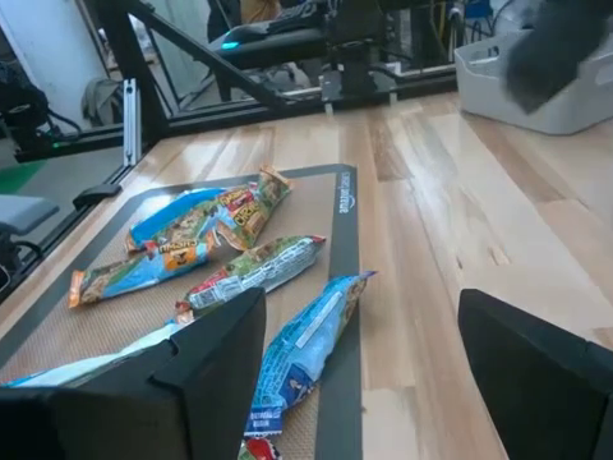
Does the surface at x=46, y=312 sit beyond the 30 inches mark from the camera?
no
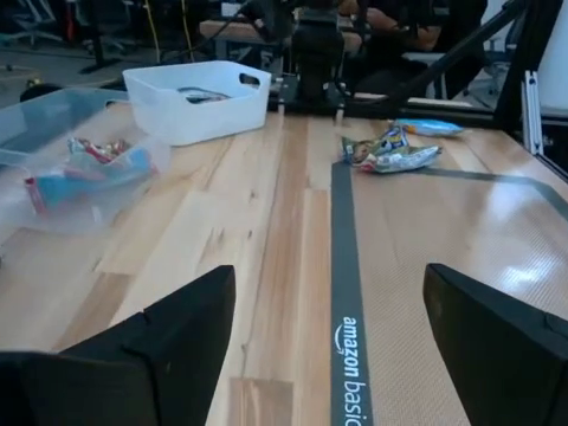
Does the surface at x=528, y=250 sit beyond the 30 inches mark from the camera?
no
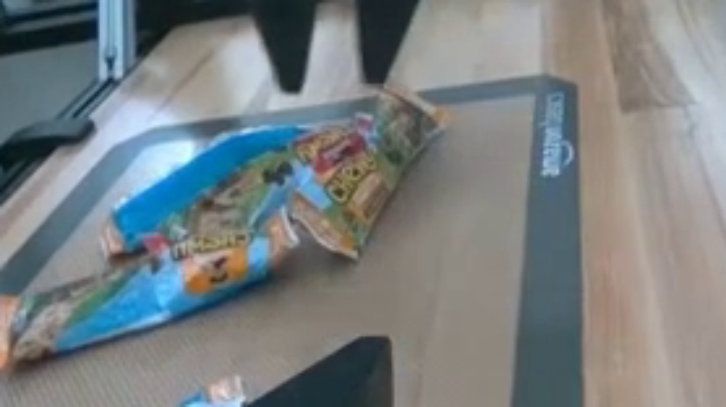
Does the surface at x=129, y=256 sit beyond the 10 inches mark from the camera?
yes
